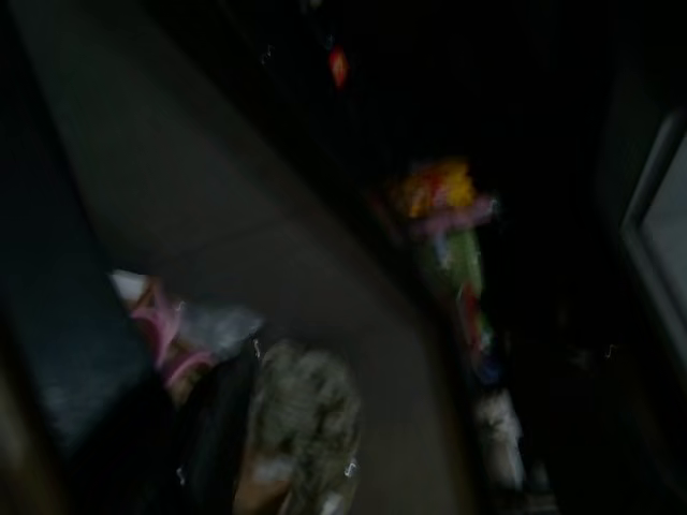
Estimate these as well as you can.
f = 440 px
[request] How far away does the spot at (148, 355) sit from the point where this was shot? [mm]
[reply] 88 millimetres
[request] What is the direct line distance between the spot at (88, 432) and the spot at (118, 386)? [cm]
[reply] 0.9 centimetres
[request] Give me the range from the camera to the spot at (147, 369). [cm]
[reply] 8.0 centimetres
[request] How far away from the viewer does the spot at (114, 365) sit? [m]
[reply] 0.078 metres
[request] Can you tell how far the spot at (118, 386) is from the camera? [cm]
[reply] 7.6 centimetres
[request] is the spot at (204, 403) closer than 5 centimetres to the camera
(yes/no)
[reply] no
